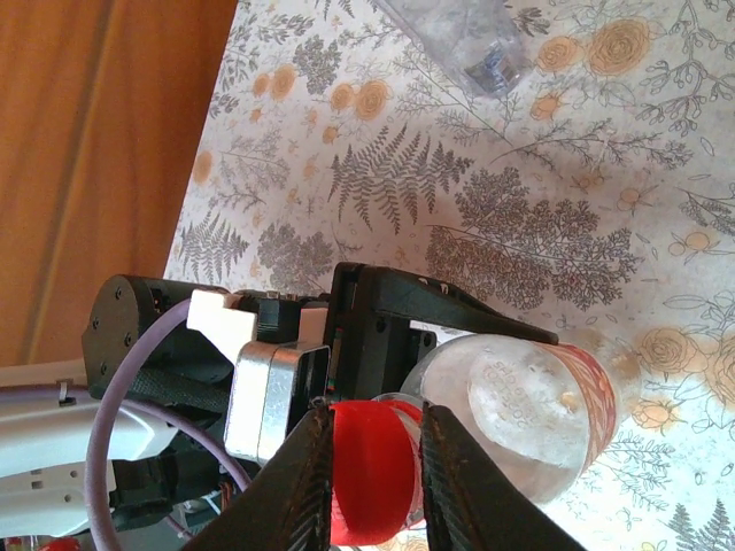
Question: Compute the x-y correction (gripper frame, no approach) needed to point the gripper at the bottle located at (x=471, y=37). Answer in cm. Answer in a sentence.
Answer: Aligning the claw with the bottle located at (x=471, y=37) in the end effector's frame takes 6.2 cm right and 8.2 cm up.

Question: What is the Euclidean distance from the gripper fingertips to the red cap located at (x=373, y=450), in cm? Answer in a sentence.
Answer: The distance from the fingertips to the red cap located at (x=373, y=450) is 0.6 cm.

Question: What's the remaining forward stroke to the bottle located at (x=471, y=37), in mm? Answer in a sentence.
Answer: In the gripper's forward direction, the gap from the tips to the bottle located at (x=471, y=37) measures 253 mm.

